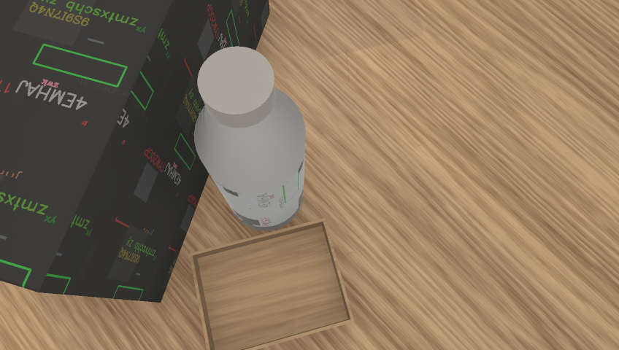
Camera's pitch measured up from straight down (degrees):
18 deg
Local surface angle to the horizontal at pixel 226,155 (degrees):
66 deg
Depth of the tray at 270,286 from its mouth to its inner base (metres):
0.016 m
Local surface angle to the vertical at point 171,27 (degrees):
0 deg
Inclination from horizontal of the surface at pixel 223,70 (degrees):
0 deg
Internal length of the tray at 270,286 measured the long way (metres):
0.094 m
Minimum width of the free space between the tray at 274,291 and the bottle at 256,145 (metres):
0.004 m
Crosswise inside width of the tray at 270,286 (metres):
0.069 m
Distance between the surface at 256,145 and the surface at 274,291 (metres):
0.154 m
